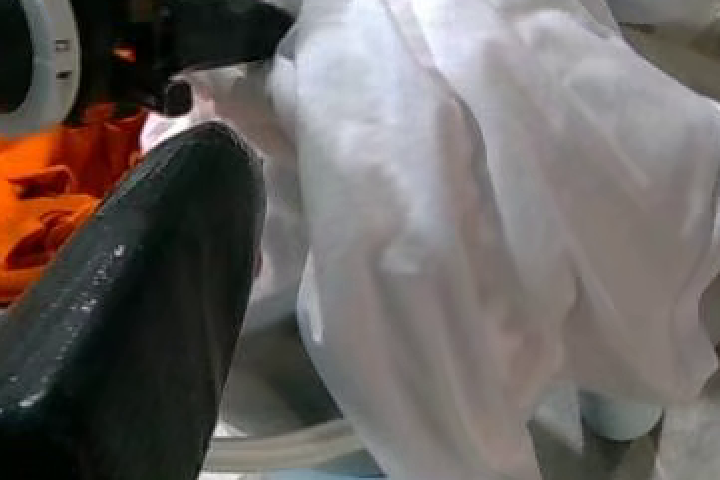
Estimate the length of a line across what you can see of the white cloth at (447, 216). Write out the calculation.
Real span: about 18.0 cm
Edges: (301, 323), (653, 67)
Apparent span = sqrt((653 - 301)^2 + (323 - 67)^2) = 435 px
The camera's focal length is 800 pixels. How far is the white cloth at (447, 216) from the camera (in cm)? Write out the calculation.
Distance = focal length * real span / apparent span = 800 * 18.0 / 435 = 33.1 cm
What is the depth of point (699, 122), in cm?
34.5
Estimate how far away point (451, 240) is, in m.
0.293
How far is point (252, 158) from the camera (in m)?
0.101
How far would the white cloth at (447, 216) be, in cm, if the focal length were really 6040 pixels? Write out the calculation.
Distance = focal length * real span / apparent span = 6040 * 18.0 / 435 = 249.9 cm
